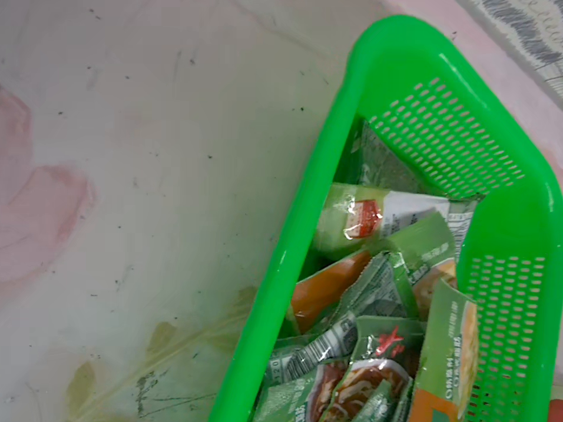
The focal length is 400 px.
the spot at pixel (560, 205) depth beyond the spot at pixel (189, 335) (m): 0.058
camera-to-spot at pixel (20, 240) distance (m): 0.234
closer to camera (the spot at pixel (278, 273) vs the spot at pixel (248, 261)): spot at pixel (278, 273)
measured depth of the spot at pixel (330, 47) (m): 0.343
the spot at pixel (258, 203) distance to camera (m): 0.294
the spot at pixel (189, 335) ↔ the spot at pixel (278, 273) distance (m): 0.102
